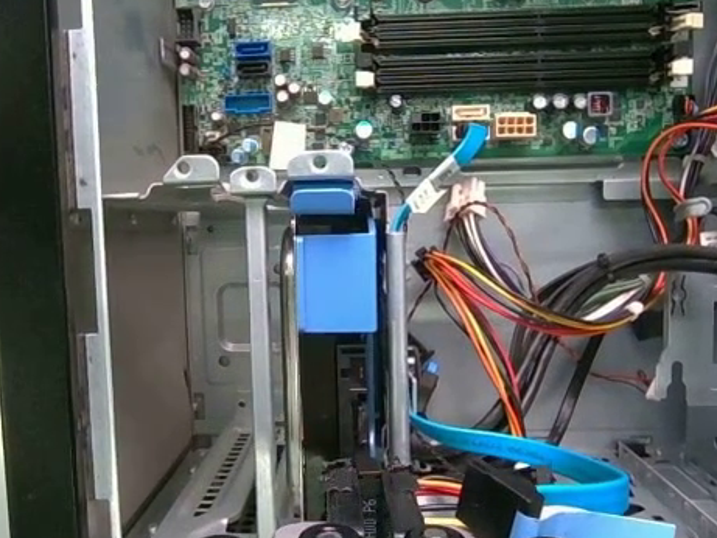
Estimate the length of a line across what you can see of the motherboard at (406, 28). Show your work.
Physical size ≈ 23.3 cm
Opposite edges: (179, 28), (691, 28)
Apparent size = 691 − 179 = 512 px
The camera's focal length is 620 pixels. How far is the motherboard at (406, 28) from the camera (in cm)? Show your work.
Depth = focal length × physical size / apparent size = 620 × 23.3 / 512 = 28.2 cm
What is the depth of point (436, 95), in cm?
29.3
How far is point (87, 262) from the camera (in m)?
0.158
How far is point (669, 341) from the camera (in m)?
0.255
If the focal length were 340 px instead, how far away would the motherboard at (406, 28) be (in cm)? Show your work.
Depth = focal length × physical size / apparent size = 340 × 23.3 / 512 = 15.5 cm
